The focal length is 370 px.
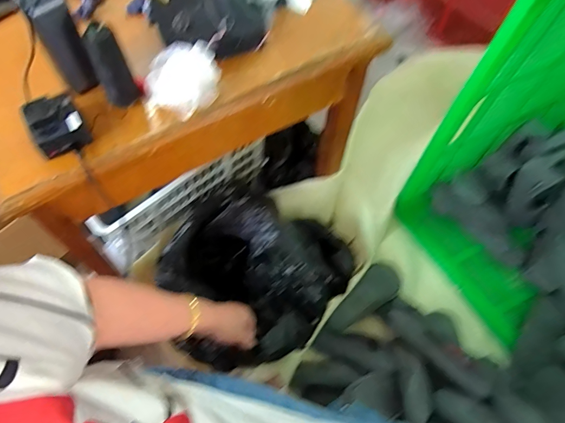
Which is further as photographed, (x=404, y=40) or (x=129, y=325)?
(x=404, y=40)

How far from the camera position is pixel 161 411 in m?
0.369

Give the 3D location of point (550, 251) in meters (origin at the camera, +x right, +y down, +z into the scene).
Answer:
(0.662, 0.109, 1.024)

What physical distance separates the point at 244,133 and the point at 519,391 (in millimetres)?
745

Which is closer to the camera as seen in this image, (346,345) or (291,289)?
(291,289)

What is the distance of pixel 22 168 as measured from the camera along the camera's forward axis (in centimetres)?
46.0

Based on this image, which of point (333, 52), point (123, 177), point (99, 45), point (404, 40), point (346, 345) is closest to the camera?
point (99, 45)

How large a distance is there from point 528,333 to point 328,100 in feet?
2.447

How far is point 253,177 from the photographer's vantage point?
3.608 feet

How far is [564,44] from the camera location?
0.823 meters

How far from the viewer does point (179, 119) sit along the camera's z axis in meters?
0.520

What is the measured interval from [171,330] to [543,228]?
1.015m

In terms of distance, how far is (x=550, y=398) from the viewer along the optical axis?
0.736 metres

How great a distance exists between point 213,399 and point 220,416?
0.023 metres

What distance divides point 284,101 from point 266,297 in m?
0.396

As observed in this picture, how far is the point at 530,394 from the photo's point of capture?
767 millimetres

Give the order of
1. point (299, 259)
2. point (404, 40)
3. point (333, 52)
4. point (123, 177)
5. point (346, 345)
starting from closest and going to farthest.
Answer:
1. point (123, 177)
2. point (333, 52)
3. point (299, 259)
4. point (346, 345)
5. point (404, 40)

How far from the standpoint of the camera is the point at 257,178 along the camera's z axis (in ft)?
3.625

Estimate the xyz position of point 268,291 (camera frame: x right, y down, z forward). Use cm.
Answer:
(-3.4, 17.5, 78.6)

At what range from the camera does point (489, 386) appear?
788mm

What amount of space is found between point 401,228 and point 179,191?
0.614 meters

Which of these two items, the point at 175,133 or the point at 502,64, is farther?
the point at 502,64

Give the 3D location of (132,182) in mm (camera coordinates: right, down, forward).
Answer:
(-229, -44, 544)
